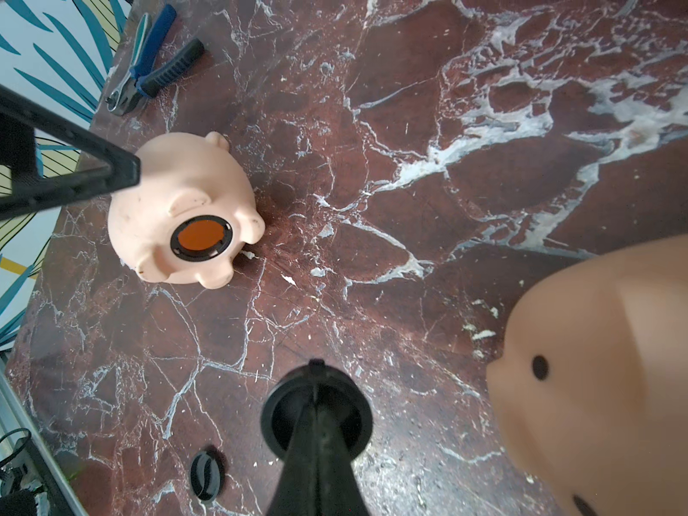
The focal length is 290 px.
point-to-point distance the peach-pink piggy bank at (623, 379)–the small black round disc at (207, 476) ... 11.0 inches
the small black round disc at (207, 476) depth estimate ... 9.2 inches
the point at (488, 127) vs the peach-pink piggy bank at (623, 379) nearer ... the peach-pink piggy bank at (623, 379)
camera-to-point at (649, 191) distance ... 6.6 inches
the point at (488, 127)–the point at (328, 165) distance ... 4.6 inches
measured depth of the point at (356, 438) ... 3.8 inches
